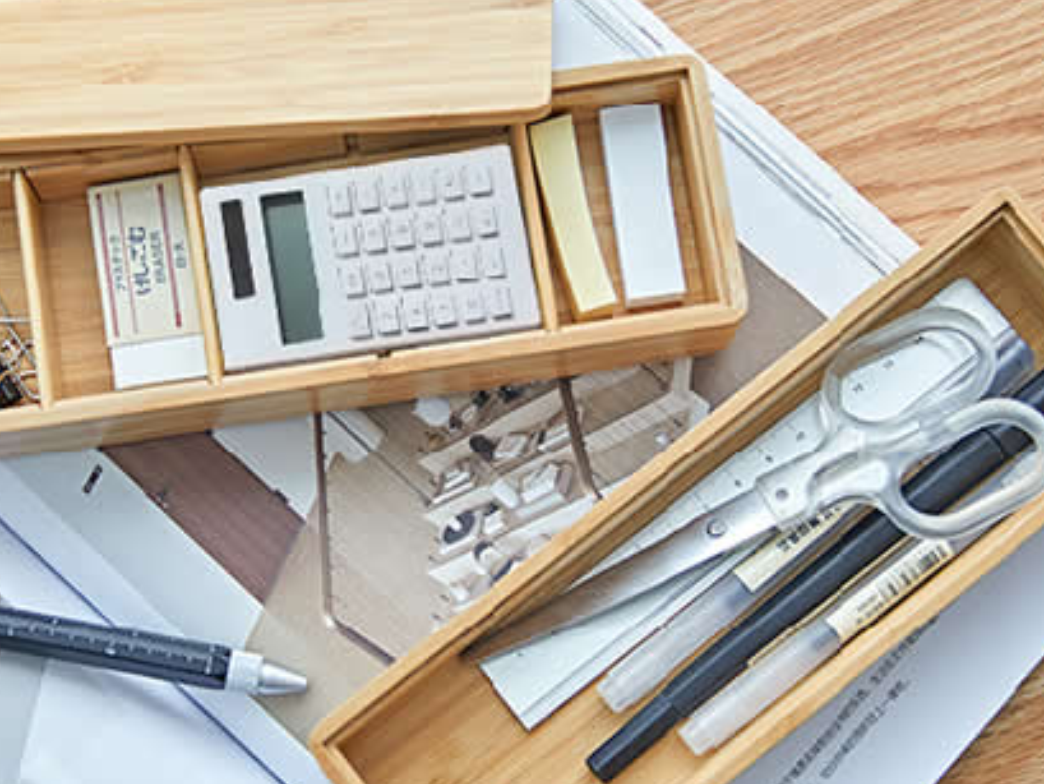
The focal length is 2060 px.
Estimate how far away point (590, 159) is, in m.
0.53
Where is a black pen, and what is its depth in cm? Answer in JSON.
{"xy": [8, 629], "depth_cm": 52.7}
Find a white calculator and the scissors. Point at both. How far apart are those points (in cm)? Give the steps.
White calculator: at (368, 259), depth ≈ 51.5 cm
Scissors: at (851, 466), depth ≈ 50.4 cm
Difference in the image plane ≈ 12.9 cm
Depth difference = 51.5 - 50.4 = 1.1 cm
Distance = √(difference in the image plane² + depth difference²) = √(12.9² + 1.1²) = 12.9 cm
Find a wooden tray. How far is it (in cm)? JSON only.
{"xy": [70, 294], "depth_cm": 52.7}
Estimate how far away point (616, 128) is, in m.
0.52
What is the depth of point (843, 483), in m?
0.50
